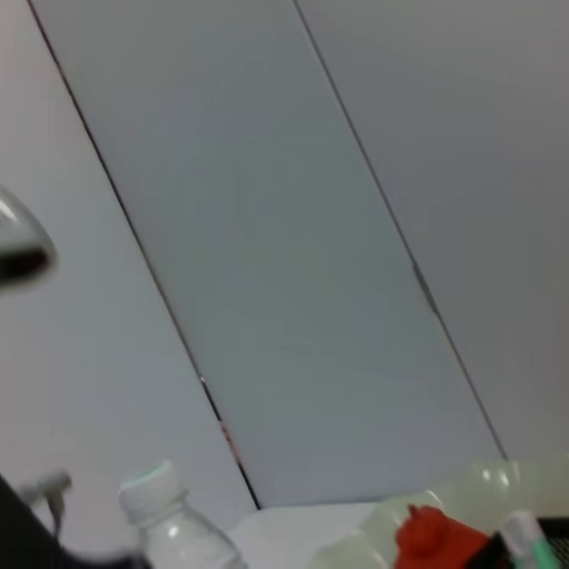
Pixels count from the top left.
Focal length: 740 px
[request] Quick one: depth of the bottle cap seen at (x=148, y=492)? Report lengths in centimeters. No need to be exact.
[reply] About 37 cm.
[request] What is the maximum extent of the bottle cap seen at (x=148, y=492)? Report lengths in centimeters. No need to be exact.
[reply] About 3 cm.
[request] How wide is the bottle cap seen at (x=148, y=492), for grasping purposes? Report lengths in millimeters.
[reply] About 20 mm.
